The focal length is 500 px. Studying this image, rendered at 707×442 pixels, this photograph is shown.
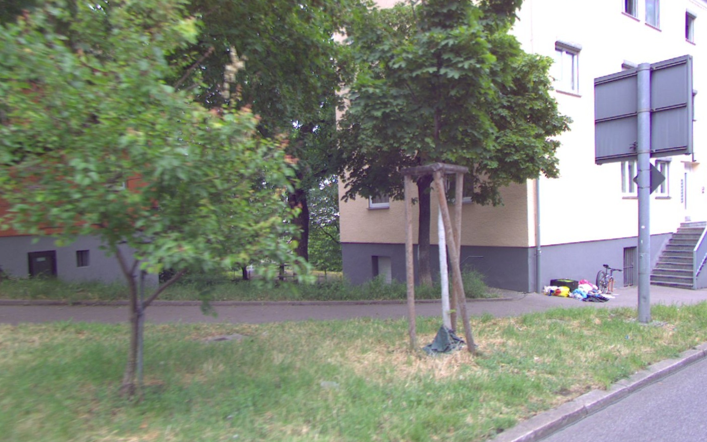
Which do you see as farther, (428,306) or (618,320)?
(428,306)

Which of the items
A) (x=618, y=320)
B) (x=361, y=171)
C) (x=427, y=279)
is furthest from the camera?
(x=427, y=279)

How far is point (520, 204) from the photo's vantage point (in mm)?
12900

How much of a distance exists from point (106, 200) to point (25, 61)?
34.8 inches

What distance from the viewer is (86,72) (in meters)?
3.01

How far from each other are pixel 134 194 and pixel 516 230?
11338mm

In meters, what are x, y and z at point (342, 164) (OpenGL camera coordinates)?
(-0.29, 1.38, -12.91)

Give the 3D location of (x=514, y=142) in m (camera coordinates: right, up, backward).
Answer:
(3.02, 1.40, -9.58)

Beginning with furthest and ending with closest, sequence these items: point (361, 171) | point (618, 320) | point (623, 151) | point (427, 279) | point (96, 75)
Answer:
1. point (427, 279)
2. point (361, 171)
3. point (623, 151)
4. point (618, 320)
5. point (96, 75)

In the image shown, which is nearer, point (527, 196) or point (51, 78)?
point (51, 78)

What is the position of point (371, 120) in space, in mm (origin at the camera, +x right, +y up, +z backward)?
(189, 1047, -5477)

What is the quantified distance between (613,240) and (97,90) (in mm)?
15708

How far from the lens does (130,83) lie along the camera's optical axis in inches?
117

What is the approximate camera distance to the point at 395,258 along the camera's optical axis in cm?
1664

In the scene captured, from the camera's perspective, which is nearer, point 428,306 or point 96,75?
point 96,75

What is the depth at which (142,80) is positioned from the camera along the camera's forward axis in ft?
9.63

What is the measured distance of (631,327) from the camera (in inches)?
307

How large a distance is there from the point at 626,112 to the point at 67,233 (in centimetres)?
922

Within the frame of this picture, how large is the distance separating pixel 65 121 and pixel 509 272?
460 inches

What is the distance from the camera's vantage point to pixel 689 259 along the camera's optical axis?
56.1 ft

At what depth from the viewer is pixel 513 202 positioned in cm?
1302

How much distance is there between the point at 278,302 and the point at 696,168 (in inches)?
727

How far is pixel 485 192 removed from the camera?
11838 mm
